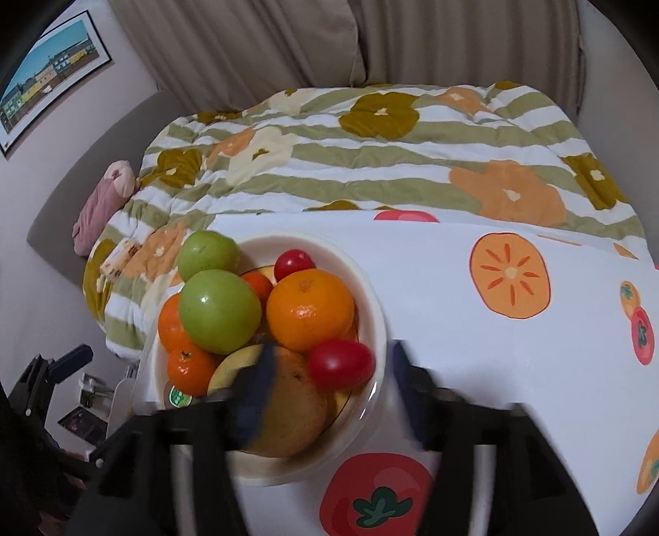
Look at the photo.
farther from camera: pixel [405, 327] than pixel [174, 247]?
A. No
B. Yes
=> A. No
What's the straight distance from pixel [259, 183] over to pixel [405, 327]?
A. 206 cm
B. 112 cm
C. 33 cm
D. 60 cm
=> D. 60 cm
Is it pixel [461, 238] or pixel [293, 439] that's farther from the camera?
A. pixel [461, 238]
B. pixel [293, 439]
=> A. pixel [461, 238]
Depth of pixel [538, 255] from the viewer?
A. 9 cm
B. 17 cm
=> B. 17 cm
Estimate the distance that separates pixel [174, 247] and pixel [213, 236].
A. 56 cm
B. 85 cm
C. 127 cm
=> A. 56 cm
